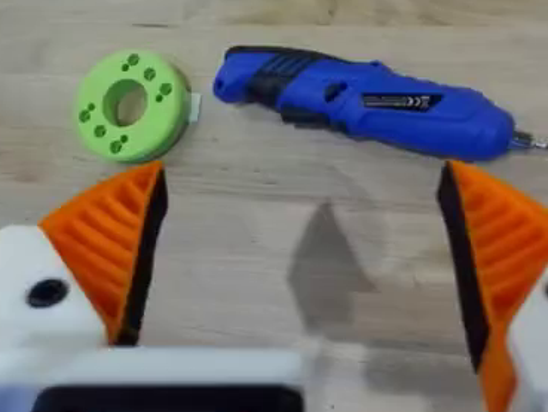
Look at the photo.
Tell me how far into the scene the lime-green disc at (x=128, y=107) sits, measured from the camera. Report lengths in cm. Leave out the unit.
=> 43.1
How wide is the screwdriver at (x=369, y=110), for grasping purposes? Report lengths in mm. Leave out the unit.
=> 49
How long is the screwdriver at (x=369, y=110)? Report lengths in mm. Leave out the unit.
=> 219
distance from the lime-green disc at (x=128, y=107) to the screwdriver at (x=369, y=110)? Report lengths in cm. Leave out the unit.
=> 19.7
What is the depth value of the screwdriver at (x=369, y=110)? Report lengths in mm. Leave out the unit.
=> 352
